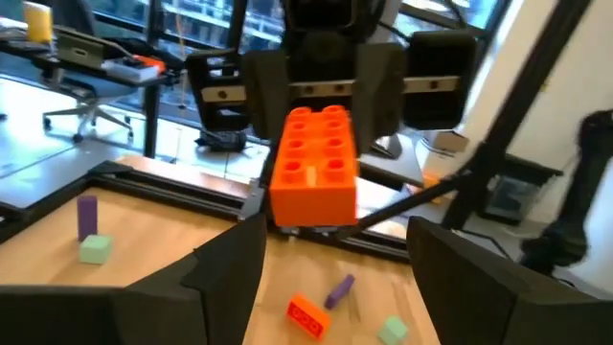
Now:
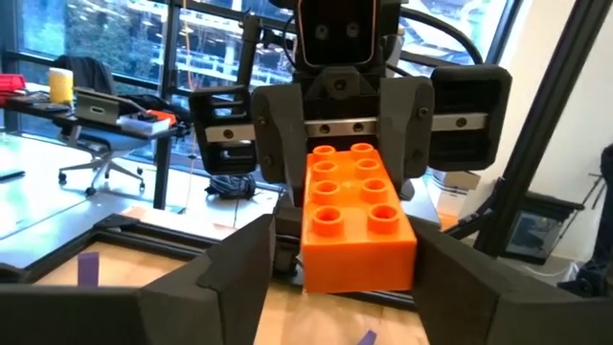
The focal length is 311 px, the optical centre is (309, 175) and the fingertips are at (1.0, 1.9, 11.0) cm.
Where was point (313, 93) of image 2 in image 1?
[299, 56]
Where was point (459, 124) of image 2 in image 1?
[432, 86]
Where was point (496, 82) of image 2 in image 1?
[465, 48]
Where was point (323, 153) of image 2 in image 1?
[299, 114]
